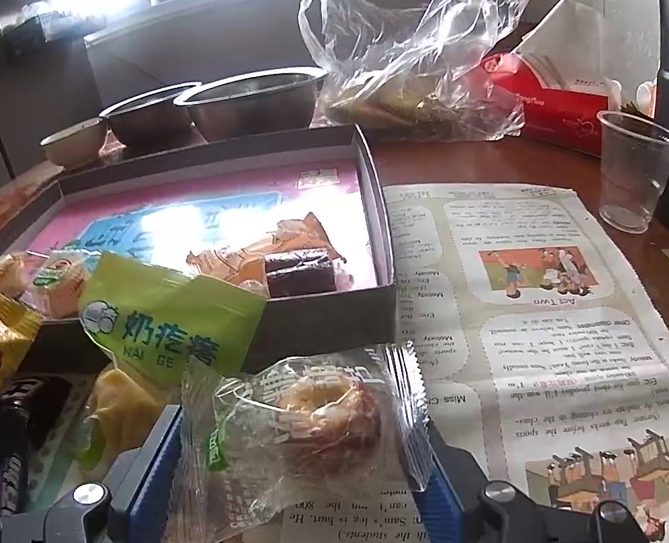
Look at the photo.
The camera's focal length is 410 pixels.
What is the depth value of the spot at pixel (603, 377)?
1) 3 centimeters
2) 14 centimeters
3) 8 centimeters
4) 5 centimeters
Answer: 2
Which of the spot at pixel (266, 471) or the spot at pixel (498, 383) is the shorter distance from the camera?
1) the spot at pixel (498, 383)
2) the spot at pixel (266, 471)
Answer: 2
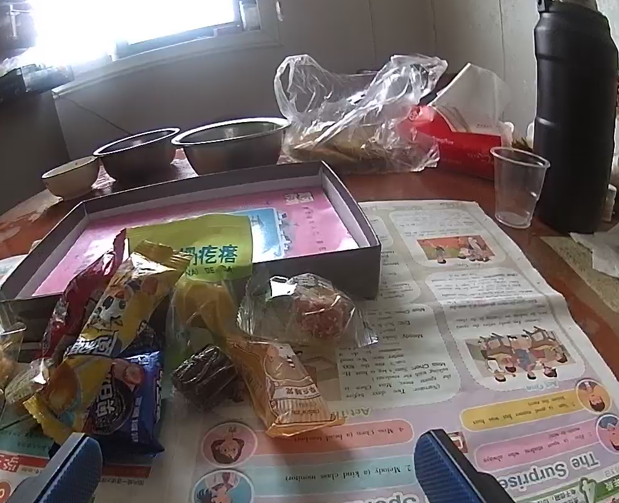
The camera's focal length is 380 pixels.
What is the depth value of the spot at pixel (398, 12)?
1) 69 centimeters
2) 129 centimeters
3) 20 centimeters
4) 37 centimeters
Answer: 2
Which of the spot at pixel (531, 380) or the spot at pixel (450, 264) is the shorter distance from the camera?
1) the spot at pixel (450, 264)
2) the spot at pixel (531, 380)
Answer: 2
